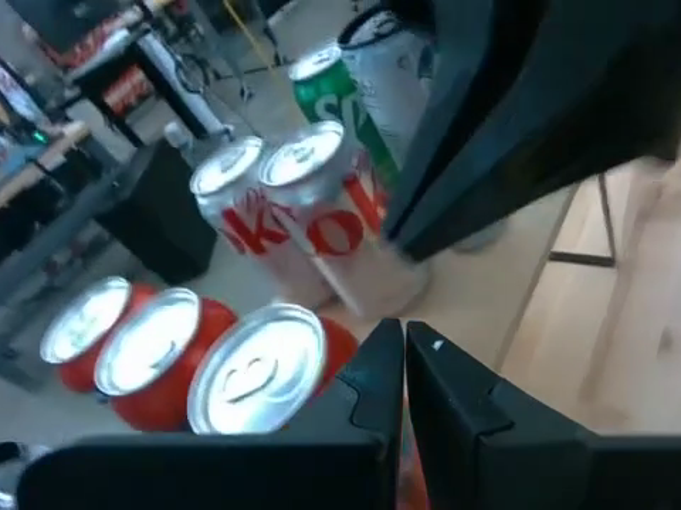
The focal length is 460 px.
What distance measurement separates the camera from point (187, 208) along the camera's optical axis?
247.8cm

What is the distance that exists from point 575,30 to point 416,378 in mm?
84

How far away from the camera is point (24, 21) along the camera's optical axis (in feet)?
8.254

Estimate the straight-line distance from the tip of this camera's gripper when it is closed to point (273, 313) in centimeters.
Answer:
7.5

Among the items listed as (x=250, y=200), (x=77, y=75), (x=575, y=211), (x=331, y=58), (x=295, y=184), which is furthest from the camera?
(x=77, y=75)

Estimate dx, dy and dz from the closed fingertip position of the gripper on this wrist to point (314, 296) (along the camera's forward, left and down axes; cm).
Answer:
(22.7, 3.4, 1.0)

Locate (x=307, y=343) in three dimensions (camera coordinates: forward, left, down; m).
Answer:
(0.153, 0.011, 0.029)

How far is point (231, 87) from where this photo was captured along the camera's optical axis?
4127 mm

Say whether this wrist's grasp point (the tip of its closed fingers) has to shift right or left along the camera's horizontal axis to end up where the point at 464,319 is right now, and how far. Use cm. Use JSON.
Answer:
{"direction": "right", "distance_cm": 6.1}

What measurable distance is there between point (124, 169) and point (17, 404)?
1309 mm

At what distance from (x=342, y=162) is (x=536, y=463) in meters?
0.210

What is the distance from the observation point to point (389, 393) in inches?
2.69

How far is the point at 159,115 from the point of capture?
3.701 metres

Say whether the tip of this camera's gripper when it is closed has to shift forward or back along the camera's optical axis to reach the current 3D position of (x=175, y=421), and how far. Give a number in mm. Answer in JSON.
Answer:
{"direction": "forward", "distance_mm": 79}

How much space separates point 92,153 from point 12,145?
427 mm

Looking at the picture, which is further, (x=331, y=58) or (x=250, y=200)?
(x=331, y=58)

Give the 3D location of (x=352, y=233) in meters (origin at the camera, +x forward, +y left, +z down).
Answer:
(0.255, -0.007, -0.012)

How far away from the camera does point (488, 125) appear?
0.365ft

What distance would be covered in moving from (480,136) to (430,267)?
0.688ft

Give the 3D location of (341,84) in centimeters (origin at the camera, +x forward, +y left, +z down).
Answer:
(33.9, -0.1, -12.6)

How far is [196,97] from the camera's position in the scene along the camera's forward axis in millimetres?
3329

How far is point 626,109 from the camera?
0.110 metres

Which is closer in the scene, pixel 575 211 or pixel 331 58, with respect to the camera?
pixel 331 58

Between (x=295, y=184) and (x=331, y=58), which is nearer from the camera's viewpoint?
(x=295, y=184)

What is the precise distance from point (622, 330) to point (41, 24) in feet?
10.415

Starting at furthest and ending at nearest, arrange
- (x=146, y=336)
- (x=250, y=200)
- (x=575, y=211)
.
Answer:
(x=575, y=211)
(x=250, y=200)
(x=146, y=336)

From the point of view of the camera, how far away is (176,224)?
91.49 inches
